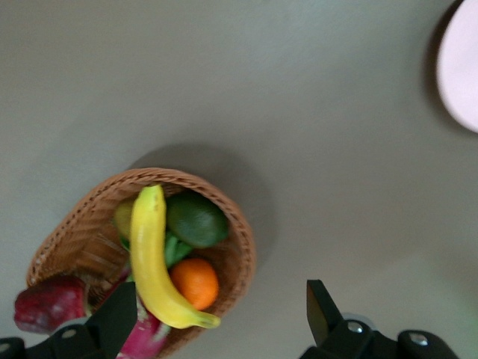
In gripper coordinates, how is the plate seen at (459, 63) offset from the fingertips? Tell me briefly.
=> Move 28.5 cm right, 18.2 cm up and 21.2 cm forward.
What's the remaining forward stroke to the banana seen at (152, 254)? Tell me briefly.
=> 17.9 cm along the approach axis.
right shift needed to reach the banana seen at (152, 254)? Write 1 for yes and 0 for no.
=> 0
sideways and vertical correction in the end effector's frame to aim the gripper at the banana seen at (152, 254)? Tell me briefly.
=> Move the gripper 9.3 cm left and 5.0 cm down.
